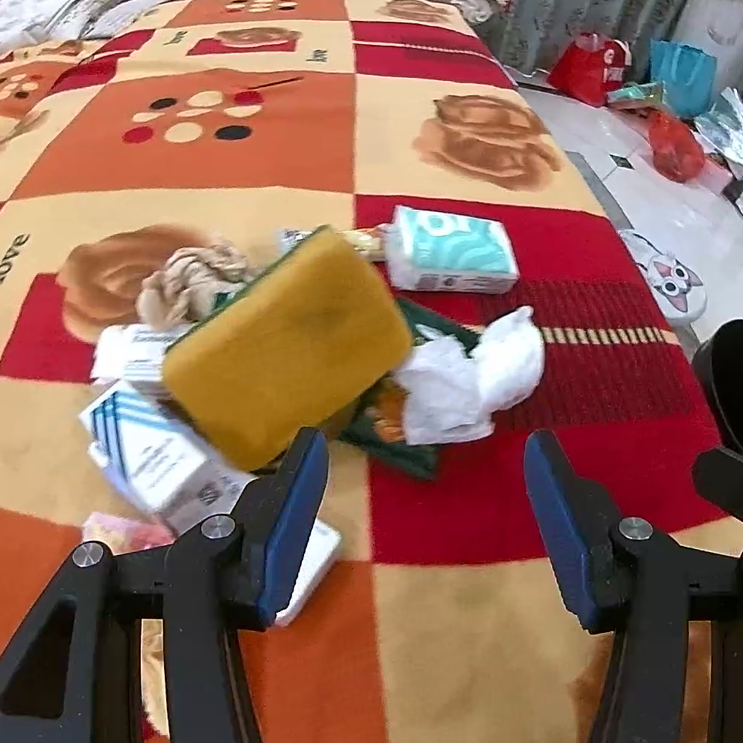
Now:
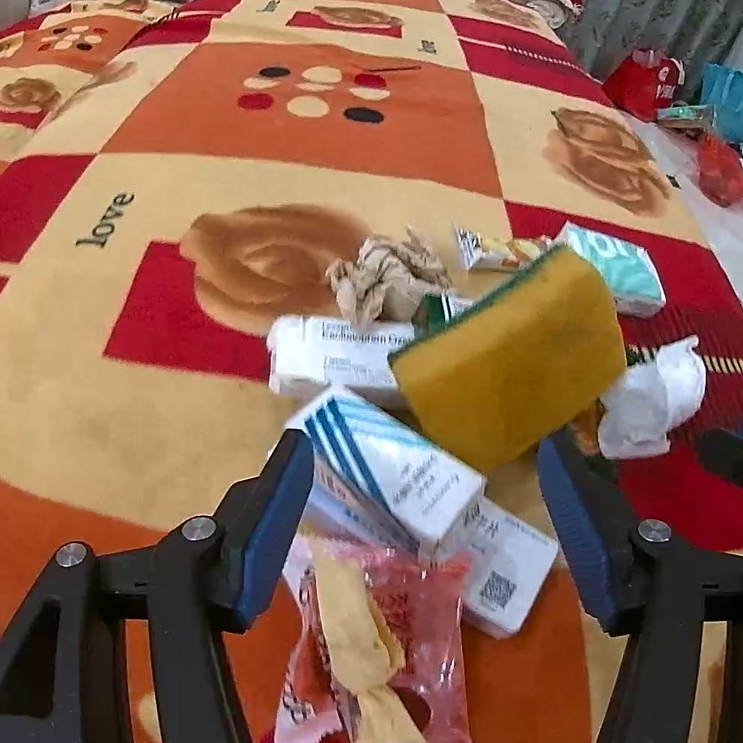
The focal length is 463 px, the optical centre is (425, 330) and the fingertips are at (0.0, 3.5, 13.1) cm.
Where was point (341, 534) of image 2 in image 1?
[131, 512]
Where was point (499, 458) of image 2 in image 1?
[268, 444]
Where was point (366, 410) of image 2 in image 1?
[136, 400]
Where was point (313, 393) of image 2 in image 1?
[106, 389]
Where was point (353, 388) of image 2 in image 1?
[134, 383]
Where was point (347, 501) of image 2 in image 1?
[119, 480]
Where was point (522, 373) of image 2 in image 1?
[270, 359]
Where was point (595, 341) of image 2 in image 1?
[359, 321]
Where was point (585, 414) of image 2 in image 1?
[386, 398]
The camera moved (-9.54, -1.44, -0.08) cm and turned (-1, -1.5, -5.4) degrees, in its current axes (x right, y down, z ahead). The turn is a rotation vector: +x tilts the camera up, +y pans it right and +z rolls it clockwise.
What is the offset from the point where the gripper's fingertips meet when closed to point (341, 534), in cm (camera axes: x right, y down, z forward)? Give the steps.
Same point in image 1: (131, 512)
Lens distortion: too large to triangulate
Depth: about 16.9 cm
Right of the camera: about -3.3 cm
Down from the camera: about 8.1 cm
From the fingertips = (right, down, depth) - fingertips = (-3.3, 8.1, 16.9) - (0.0, 3.5, 13.1) = (-3.3, 4.6, 3.8) cm
Between the fingers? no
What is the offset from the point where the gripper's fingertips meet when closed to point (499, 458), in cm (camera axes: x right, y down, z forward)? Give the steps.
Same point in image 1: (268, 444)
Lens distortion: small
With the camera's turn undone = (268, 444) rotated by (1, 1.5, 5.4) degrees = (272, 420)
Parallax in x = 272 - 499 = -227 px
Pixels from centre = 272 - 425 = -153 px
Depth = (focal length * move right - pixels from centre * move ahead) / parallax = (463 * (-9.54) - (-153) * (-0.08)) / (-227) = (-4417.02 - 12.24) / (-227) = -4429.26 / (-227) = 19.5 cm
Right of the camera: about 3.3 cm
Down from the camera: about 5.6 cm
From the fingertips = (right, down, depth) - fingertips = (3.3, 5.6, 19.5) - (0.0, 3.5, 13.1) = (3.3, 2.1, 6.4) cm
Between the fingers? no
